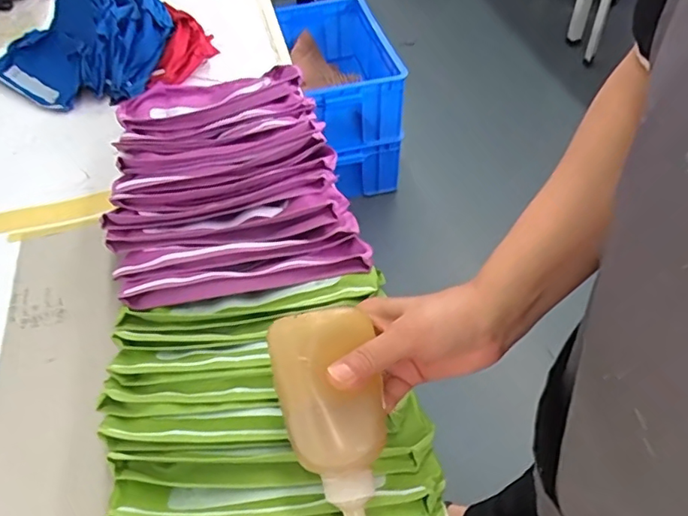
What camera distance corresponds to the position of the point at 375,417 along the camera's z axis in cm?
34.0

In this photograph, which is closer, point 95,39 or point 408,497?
point 408,497

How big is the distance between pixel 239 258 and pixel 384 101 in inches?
47.70

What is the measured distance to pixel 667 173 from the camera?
0.209 metres

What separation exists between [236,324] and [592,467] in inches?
12.12

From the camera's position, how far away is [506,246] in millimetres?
378

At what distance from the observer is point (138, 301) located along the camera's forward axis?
0.524 metres

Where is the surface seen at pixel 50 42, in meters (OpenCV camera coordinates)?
(-0.488, -0.357, 0.945)

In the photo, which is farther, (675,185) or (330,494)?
(330,494)

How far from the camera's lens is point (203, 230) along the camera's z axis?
576mm

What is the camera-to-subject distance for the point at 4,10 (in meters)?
1.107

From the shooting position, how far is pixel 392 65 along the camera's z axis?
5.416ft

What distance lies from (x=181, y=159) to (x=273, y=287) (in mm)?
231

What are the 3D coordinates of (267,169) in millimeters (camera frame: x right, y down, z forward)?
(-86, -98, 640)

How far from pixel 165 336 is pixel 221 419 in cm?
10.1

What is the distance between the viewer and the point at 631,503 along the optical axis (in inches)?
10.45

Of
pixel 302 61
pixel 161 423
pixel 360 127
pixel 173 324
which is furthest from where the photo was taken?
pixel 302 61

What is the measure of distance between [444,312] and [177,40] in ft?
2.242

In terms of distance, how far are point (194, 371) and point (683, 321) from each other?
1.203 feet

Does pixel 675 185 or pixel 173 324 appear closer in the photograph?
pixel 675 185

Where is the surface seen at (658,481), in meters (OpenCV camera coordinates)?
(0.129, 0.093, 0.238)

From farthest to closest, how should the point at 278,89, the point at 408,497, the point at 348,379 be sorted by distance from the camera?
the point at 278,89 > the point at 408,497 > the point at 348,379

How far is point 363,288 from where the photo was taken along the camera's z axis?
0.503 metres
